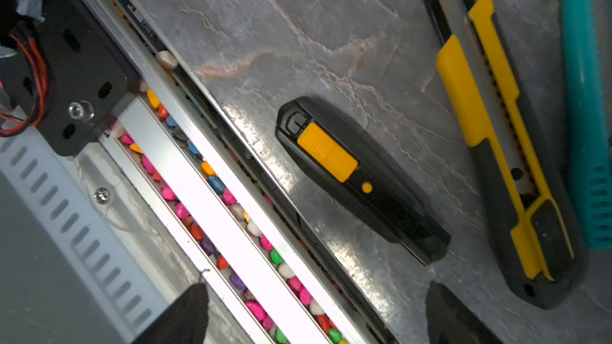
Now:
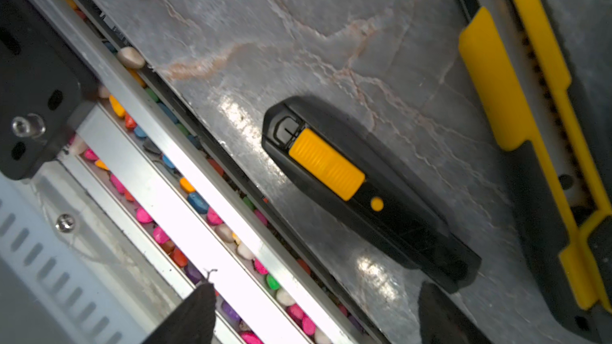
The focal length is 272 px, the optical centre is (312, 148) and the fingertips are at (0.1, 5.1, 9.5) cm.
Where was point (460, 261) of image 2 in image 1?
[434, 238]
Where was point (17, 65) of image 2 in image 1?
[77, 60]
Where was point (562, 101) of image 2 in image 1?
[513, 109]
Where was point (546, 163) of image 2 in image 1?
[500, 157]
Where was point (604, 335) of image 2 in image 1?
[546, 301]
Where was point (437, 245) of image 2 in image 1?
[415, 224]
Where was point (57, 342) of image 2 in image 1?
[82, 303]
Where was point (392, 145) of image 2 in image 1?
[382, 141]
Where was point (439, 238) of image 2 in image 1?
[416, 218]
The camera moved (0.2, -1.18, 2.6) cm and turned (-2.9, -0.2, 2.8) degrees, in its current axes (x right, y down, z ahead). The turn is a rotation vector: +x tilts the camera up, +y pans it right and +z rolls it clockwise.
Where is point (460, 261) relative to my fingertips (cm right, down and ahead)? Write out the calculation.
Match in image 1: (434, 238)
Lens distortion: small
Corrected for the turn = (434, 238) rotated by (2.9, 0.2, -2.8) degrees = (437, 217)
Shift in y = 217 − 261 = -44 px
Pixels from centre = 217 − 148 = 69 px
Depth = (focal length × move down − pixels from centre × move ahead) / shift = (272 × (-1.18) − 69 × 2.6) / (-44) = (-320.96 − 179.4) / (-44) = -500.36 / (-44) = 11.4 cm
Right of the camera ≈ 6.2 cm
Down from the camera ≈ 4.4 cm
Offset = (right, down, depth) − fingertips = (6.2, 4.4, 11.4) − (0.1, 5.1, 9.5) = (6.1, -0.7, 1.9) cm
Between the fingers? no
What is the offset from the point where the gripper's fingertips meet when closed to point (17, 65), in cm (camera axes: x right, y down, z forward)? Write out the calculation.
Match in image 1: (77, 60)
Lens distortion: small
Corrected for the turn = (77, 60) rotated by (2.9, 0.2, -2.8) degrees = (70, 57)
Shift in x = 70 − 17 = 53 px
Pixels from centre = 70 − 312 = -242 px
Depth = (focal length × move right − pixels from centre × move ahead) / shift = (272 × 0.2 − (-242) × 2.6) / 53 = (54.4 − (-629.2)) / 53 = 683.6 / 53 = 12.9 cm
Right of the camera ≈ -14.1 cm
Down from the camera ≈ -3.7 cm
Offset = (right, down, depth) − fingertips = (-14.1, -3.7, 12.9) − (0.1, 5.1, 9.5) = (-14.2, -8.8, 3.4) cm
Between the fingers? no
